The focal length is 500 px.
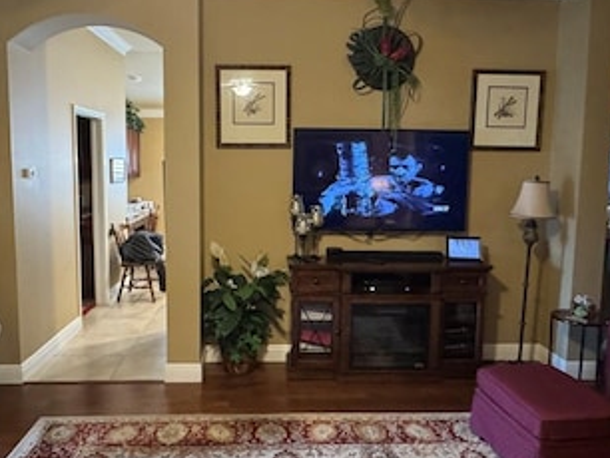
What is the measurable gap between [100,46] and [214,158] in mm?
2160

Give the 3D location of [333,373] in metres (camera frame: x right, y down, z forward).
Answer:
(0.19, 1.03, 3.63)

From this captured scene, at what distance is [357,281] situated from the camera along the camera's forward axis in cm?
362

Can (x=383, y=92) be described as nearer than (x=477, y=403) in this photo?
No

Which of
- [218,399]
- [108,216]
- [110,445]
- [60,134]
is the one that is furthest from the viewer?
[108,216]

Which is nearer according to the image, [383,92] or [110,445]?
[110,445]

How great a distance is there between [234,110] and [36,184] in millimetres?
1575

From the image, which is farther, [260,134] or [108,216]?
[108,216]

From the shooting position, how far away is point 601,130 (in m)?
3.47

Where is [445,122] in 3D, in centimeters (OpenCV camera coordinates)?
(105, -82, 380)

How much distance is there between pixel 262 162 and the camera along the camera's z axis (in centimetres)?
372

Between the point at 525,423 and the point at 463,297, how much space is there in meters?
1.32

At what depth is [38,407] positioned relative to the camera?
3.11m

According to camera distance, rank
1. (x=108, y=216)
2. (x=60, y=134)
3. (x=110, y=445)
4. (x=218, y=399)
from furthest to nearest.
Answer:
1. (x=108, y=216)
2. (x=60, y=134)
3. (x=218, y=399)
4. (x=110, y=445)

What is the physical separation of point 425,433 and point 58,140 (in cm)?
349

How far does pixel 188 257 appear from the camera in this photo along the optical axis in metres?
3.41

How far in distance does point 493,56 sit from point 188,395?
10.8 ft

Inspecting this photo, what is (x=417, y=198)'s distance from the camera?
381 cm

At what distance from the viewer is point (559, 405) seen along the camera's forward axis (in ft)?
7.90

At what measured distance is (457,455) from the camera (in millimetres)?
2710

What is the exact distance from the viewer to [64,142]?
4.10m

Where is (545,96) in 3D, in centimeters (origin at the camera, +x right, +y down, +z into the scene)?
(181, -102, 381)

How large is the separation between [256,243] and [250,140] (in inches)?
31.1
